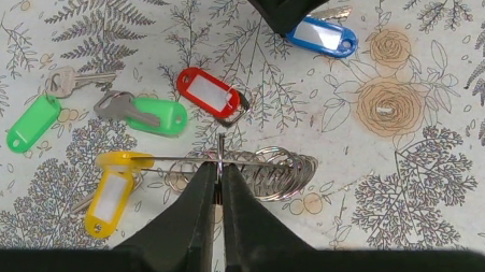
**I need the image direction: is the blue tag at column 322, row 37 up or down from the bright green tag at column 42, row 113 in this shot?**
up

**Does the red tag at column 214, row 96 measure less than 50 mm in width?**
yes

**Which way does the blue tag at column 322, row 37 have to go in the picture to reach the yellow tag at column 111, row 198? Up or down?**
down

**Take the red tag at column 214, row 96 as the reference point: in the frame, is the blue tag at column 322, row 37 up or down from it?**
up

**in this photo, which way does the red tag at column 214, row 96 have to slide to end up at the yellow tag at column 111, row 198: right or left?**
left

